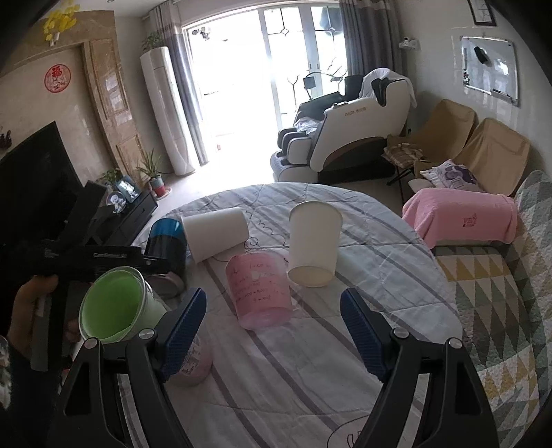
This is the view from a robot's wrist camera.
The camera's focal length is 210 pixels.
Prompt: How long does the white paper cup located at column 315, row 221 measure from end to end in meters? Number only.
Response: 0.105

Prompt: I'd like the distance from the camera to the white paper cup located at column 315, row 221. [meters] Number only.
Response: 0.254

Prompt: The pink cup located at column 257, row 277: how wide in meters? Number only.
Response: 0.060

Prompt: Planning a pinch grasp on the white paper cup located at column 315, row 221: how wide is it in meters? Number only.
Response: 0.058

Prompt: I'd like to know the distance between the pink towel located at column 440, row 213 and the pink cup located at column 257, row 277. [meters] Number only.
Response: 0.699

